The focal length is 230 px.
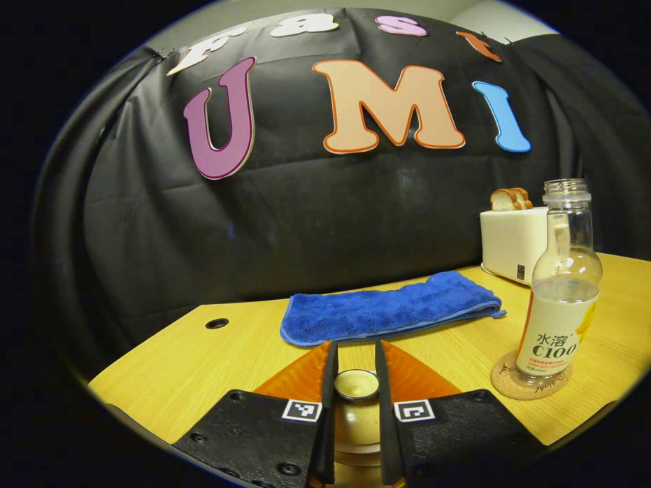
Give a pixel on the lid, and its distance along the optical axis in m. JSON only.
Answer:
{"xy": [356, 384], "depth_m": 0.095}

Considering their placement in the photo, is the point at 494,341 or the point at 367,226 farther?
the point at 367,226

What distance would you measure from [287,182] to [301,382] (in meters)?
0.439

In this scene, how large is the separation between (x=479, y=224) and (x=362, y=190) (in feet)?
1.002

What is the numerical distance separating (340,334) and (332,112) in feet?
1.579

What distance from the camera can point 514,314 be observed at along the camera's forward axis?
0.745 feet

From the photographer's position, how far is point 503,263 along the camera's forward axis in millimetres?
362

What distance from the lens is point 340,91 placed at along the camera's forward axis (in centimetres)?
39.3

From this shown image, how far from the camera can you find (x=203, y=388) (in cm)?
19.0

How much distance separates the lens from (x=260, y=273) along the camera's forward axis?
0.525m

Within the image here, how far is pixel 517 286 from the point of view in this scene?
31.2 centimetres

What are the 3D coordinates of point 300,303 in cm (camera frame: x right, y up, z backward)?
(-4.8, -12.1, -39.3)

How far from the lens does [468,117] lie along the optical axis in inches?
15.80

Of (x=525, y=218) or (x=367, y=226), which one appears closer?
(x=525, y=218)

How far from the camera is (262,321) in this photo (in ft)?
1.356

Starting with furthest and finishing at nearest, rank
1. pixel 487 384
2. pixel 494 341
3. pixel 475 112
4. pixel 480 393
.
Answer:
pixel 475 112 → pixel 494 341 → pixel 487 384 → pixel 480 393

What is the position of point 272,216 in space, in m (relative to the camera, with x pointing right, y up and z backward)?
(-0.118, 0.068, -0.484)

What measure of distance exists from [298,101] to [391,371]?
552 mm
